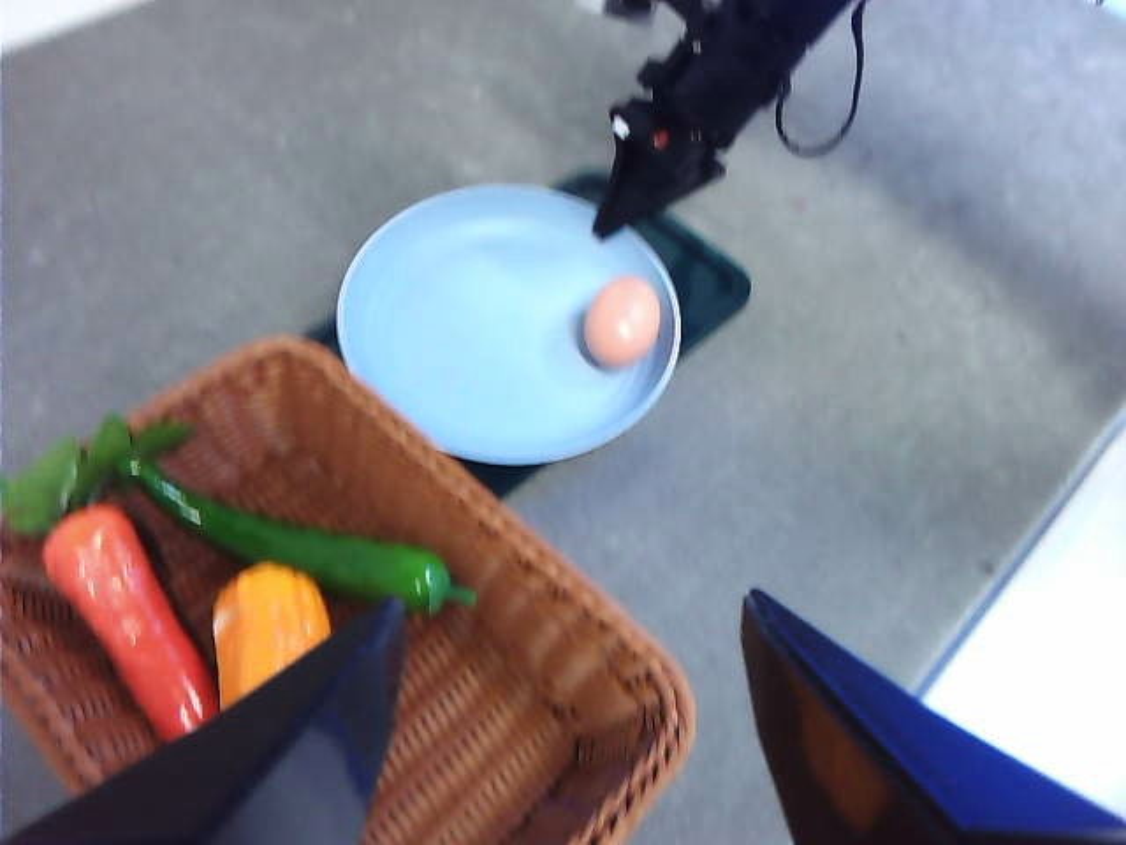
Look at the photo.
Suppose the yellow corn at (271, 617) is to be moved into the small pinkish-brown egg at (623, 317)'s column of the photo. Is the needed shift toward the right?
yes

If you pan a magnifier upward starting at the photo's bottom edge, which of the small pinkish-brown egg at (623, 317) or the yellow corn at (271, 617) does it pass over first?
the yellow corn

